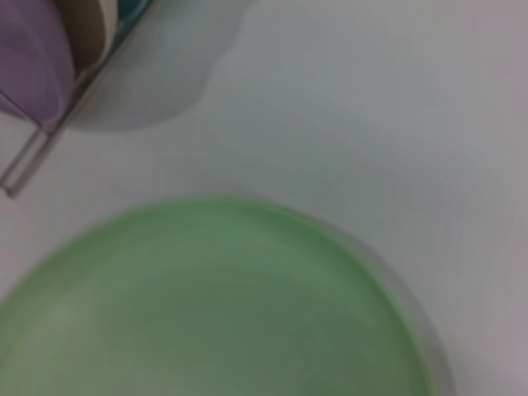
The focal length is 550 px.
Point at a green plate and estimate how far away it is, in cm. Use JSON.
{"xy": [209, 307], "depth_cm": 24.4}
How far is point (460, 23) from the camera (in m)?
0.295
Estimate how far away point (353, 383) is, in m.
0.221
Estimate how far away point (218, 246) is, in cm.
25.2
